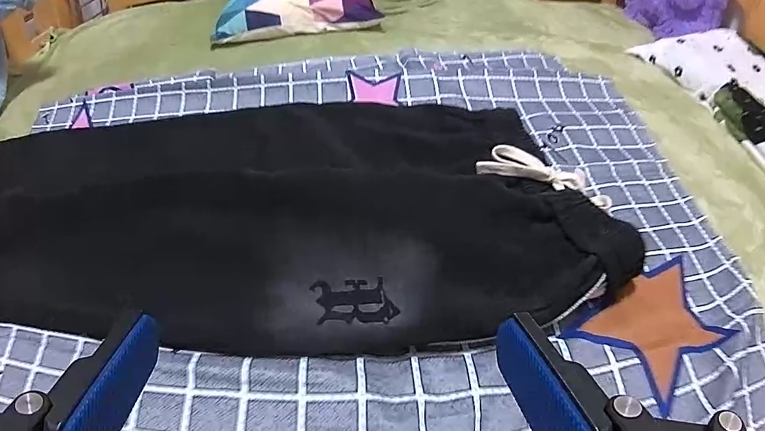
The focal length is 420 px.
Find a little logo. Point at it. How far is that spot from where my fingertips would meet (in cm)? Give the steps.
Where the fingertips would meet: at (331, 313), depth ≈ 12.9 cm
Little logo: at (354, 300), depth ≈ 33.4 cm
Forward = object depth − fingertip depth = 33.4 − 12.9 = 20.5 cm
Right of the fingertips ≈ 2.0 cm
Down from the fingertips ≈ 4.7 cm
Distance = √(forward² + right² + down²) = √(20.5² + 2.0² + 4.7²) = 21.1 cm
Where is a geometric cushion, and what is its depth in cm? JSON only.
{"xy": [299, 1], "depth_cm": 83.6}
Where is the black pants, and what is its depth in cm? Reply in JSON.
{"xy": [216, 211], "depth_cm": 39.5}
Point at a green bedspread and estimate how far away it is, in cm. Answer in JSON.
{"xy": [491, 18], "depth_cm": 91.9}
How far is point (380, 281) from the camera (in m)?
0.344
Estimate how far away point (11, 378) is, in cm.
27.5
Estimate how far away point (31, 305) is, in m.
0.331
